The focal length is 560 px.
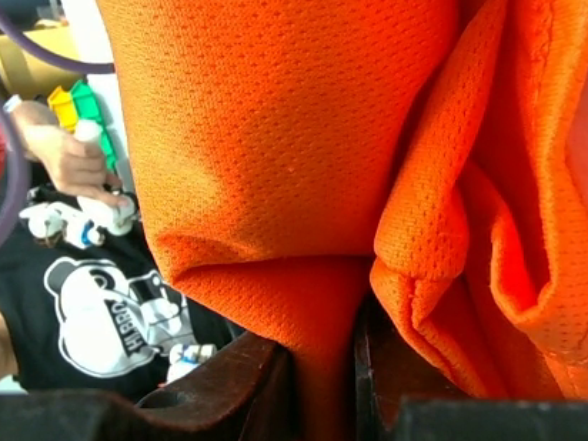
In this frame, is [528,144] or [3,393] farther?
[528,144]

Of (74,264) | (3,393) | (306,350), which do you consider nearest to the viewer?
(3,393)

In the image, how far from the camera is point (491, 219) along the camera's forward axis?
0.089m

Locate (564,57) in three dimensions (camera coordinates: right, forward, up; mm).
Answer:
(37, 73, 22)

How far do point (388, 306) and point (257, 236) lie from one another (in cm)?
2.5

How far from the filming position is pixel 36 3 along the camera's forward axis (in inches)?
94.66

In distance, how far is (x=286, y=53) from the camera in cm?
7.7

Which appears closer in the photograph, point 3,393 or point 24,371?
point 3,393

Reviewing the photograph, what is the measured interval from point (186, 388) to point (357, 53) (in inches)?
2.07

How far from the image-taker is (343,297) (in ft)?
0.344

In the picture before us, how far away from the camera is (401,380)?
3.19 inches

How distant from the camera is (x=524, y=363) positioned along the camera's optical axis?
0.318ft

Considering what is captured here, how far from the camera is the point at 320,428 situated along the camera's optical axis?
0.112 meters

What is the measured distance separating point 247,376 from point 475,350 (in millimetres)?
43

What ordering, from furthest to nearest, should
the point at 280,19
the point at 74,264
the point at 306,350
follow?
the point at 74,264, the point at 306,350, the point at 280,19

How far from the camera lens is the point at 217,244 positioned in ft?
0.324

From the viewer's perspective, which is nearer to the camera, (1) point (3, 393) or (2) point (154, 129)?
(1) point (3, 393)

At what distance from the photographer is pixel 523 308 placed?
83 mm

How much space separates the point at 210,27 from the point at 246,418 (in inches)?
1.99

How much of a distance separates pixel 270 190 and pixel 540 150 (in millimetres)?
41

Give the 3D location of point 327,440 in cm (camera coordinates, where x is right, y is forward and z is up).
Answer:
(0.7, 11.4, -4.5)

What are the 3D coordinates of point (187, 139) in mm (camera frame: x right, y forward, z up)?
(-16, 87, 12)
